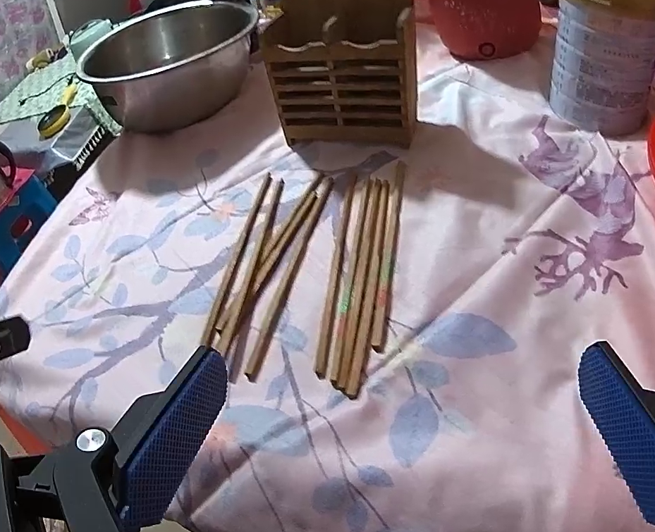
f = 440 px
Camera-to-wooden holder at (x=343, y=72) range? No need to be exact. 38 cm
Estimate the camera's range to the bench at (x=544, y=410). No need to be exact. 24 cm
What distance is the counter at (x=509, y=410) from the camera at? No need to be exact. 25 cm
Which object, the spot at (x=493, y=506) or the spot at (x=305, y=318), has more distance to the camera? the spot at (x=305, y=318)
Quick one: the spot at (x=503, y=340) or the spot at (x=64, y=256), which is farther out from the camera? the spot at (x=64, y=256)
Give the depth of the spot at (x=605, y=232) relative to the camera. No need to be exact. 31 cm
